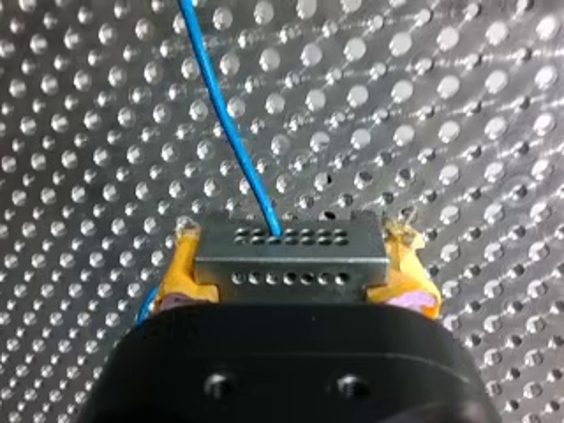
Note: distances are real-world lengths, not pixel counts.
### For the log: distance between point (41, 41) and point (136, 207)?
The straight-line distance between point (41, 41) and point (136, 207) is 97 mm.

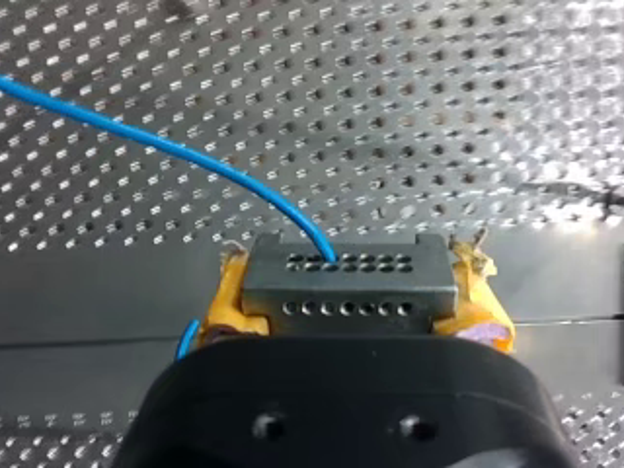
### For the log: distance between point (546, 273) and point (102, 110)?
The straight-line distance between point (546, 273) and point (102, 110) is 318 mm.

